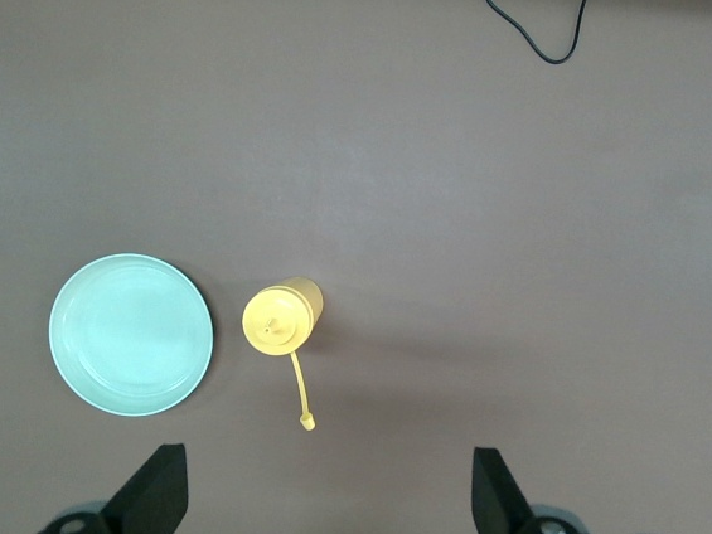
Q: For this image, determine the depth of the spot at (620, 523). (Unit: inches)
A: About 24.1in.
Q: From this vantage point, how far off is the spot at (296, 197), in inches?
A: It's 23.8in away.
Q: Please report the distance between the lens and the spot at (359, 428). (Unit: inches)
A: It's about 24.2in away.
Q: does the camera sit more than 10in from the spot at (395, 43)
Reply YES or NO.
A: YES
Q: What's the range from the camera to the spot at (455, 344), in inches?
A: About 23.9in.
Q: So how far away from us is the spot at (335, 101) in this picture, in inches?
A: 23.6in from the camera.
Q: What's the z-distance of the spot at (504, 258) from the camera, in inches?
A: About 23.7in from the camera.
